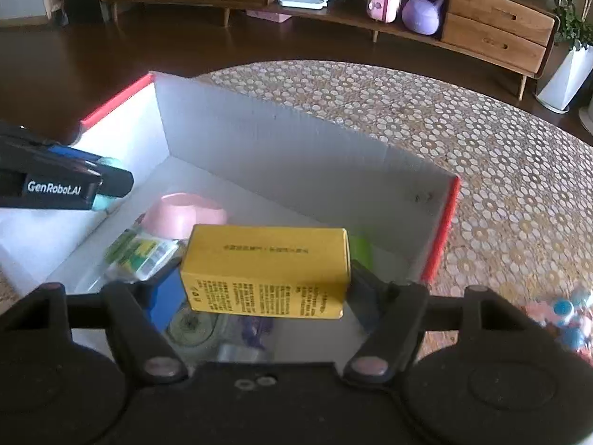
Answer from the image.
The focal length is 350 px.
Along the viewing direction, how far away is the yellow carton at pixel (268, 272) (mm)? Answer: 123 mm from the camera.
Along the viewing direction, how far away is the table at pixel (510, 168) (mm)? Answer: 356 mm from the camera.
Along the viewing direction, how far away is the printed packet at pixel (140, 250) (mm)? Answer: 246 mm from the camera.
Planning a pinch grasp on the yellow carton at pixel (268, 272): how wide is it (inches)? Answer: 1.4 in wide.
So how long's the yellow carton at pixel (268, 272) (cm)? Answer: About 6.1 cm, I think.
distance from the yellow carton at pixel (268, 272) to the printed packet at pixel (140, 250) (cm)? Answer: About 15.6 cm.
